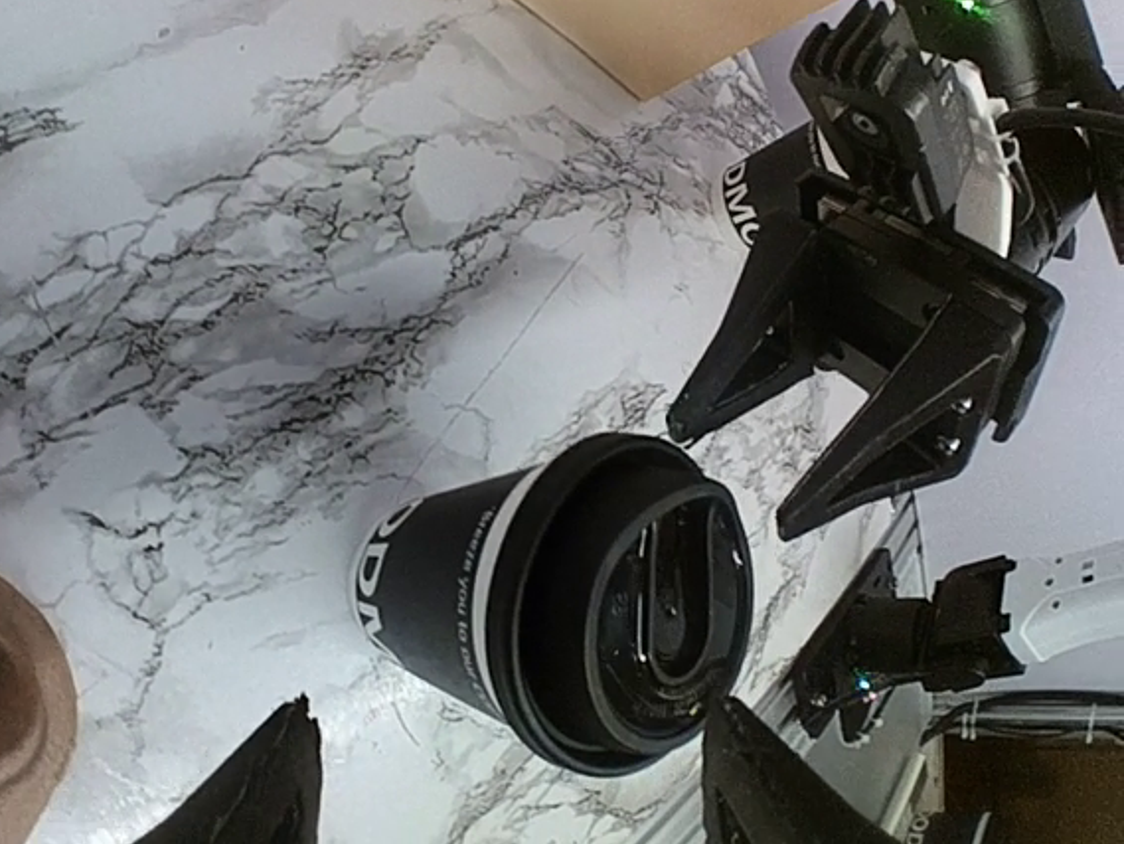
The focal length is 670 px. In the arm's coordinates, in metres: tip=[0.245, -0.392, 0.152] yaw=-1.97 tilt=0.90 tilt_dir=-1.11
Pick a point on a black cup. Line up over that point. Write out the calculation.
Black cup: at (567, 593)
Going straight down, the gripper lands at: (239, 621)
Error right in the image: about 0.034 m
Error up in the image: about 0.019 m
Image right, in the arm's axes = (cos(yaw), sin(yaw)) = (cos(-1.97), sin(-1.97)) = (-0.389, -0.921)
Image up, in the arm's axes = (-sin(yaw), cos(yaw)) = (0.921, -0.389)
Move = error right * image right + error up * image up = 0.034 * (-0.389, -0.921) + 0.019 * (0.921, -0.389) = (0.004, -0.039) m
New position = tip + move = (0.245, -0.392) + (0.004, -0.039) = (0.249, -0.431) m
Length of the move = sqrt(0.004^2 + (-0.039)^2) = 0.039 m
Already lined up (within 0.02 m)? 0.039 >= 0.02, so no
